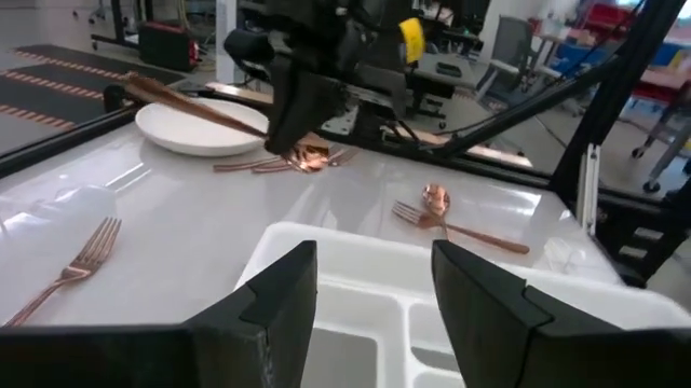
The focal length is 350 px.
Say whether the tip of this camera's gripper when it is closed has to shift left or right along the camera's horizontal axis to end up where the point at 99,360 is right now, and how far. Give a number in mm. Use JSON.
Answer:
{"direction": "left", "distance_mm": 35}

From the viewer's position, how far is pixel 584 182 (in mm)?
566

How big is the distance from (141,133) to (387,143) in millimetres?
405

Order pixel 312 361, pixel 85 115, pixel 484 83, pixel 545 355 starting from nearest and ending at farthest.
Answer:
1. pixel 545 355
2. pixel 312 361
3. pixel 85 115
4. pixel 484 83

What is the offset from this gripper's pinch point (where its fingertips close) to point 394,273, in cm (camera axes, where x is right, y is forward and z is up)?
(3.4, 22.7, -5.4)

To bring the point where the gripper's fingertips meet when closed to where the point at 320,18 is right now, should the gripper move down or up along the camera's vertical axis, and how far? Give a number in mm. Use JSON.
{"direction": "up", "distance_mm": 162}

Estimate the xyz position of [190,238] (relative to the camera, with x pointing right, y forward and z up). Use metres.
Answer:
(-0.162, 0.358, -0.043)

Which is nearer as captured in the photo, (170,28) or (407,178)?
(407,178)

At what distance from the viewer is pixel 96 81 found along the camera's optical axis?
2893 millimetres

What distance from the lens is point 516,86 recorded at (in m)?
3.03

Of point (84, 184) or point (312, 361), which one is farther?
point (84, 184)

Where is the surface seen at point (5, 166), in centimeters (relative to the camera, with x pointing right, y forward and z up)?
(-37.9, 38.3, 3.4)

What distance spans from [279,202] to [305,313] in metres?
0.37

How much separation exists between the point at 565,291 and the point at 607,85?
14.99 inches

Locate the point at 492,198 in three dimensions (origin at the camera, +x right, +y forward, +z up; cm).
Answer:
(23.5, 56.8, -0.3)

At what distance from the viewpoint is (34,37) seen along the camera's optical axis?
11.669 ft

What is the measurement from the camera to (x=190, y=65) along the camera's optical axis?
350.1 centimetres

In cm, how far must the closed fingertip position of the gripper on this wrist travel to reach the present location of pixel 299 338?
4.0

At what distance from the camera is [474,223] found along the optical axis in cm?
48.9

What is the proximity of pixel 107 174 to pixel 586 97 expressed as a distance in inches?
28.49

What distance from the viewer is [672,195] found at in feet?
2.11

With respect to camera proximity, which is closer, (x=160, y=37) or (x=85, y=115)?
(x=85, y=115)

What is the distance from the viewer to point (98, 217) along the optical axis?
358 millimetres

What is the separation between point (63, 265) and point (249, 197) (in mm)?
198

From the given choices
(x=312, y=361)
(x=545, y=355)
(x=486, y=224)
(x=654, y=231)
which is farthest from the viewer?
(x=654, y=231)

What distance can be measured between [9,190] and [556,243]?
66.4cm

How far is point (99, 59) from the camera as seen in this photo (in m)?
3.37
